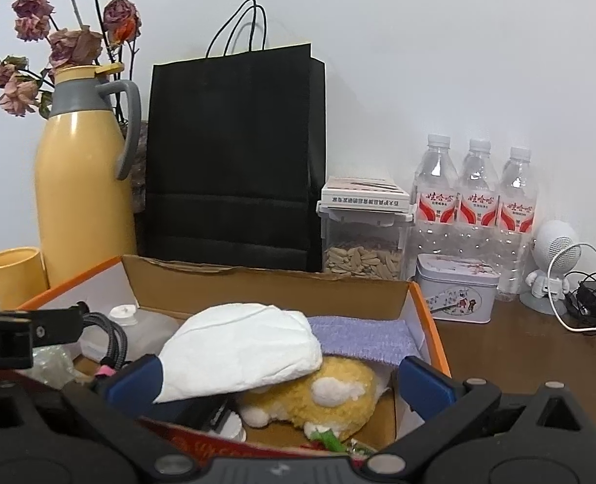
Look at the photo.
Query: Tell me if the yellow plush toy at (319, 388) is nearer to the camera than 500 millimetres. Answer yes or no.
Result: Yes.
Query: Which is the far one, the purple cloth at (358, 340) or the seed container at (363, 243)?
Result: The seed container.
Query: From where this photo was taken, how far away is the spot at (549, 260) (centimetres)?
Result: 42 centimetres.
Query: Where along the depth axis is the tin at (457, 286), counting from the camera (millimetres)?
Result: 399 millimetres.
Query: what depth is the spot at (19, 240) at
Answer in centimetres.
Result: 77 centimetres.
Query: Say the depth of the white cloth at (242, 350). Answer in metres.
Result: 0.21 metres.
